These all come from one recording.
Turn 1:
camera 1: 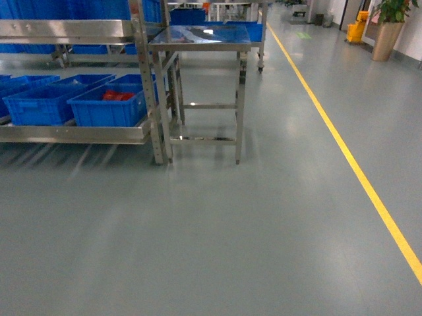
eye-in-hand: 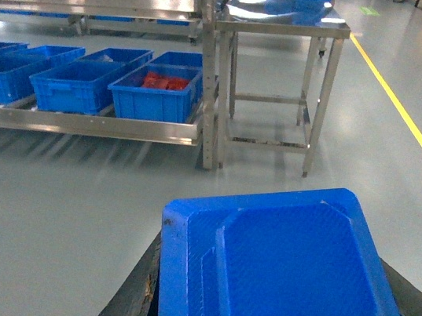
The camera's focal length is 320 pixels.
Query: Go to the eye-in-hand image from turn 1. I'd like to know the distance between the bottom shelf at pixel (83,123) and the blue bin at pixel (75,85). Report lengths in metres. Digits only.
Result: 0.18
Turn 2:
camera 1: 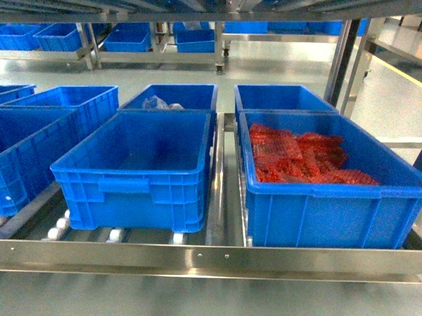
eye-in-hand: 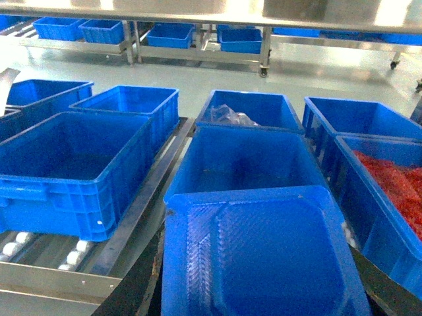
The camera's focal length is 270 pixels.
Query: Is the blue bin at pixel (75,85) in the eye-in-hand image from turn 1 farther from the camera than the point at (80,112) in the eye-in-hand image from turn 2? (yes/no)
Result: yes
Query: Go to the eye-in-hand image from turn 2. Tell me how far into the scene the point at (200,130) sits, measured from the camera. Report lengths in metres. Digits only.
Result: 0.81
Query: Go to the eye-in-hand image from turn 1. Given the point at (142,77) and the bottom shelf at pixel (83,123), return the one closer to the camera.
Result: bottom shelf at pixel (83,123)
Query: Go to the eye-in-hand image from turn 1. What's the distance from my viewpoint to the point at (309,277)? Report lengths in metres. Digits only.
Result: 0.06
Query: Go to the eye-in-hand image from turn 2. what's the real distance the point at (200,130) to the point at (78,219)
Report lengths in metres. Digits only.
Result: 0.41
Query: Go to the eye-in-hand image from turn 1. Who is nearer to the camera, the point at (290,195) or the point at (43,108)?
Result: point at (290,195)
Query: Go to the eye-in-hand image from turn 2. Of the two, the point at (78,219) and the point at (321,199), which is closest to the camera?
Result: point at (321,199)
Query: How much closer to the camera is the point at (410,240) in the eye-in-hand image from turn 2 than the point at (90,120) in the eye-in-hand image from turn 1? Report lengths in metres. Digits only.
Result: 1.10
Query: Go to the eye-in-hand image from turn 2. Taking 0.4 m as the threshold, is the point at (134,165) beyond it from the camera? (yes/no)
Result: yes
